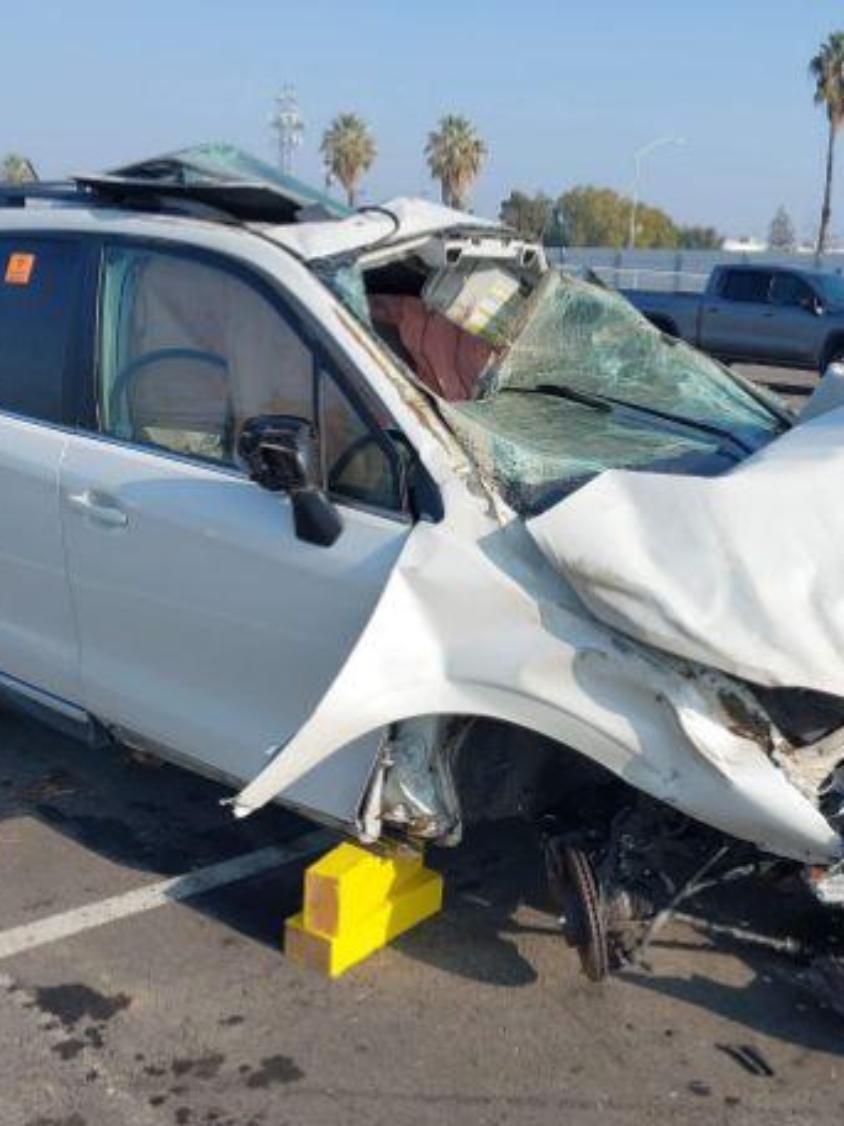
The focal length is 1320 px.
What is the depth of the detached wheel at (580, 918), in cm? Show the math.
Endpoints: (560, 838), (603, 980)
Real size ≈ 35.8 cm
Size in pixels = √((603 − 560)² + (980 − 838)²) = 148 px
Depth = focal length × real size ÷ size in pixels = 1320 × 35.8 ÷ 148 = 319.3 cm
